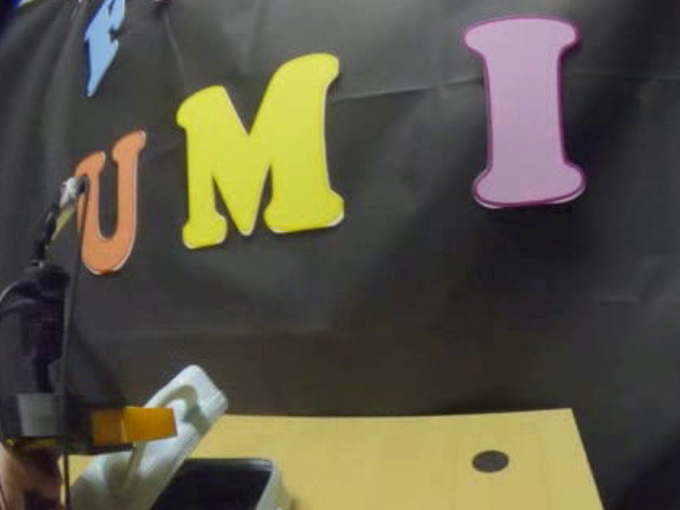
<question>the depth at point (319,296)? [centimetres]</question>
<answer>89.6</answer>
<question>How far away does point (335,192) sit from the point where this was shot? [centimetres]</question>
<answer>86.7</answer>
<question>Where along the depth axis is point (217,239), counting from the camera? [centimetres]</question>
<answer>92.6</answer>
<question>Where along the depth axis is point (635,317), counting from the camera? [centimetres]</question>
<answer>74.6</answer>
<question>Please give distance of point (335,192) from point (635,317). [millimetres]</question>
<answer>539</answer>
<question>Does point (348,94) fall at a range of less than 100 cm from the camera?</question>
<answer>yes</answer>
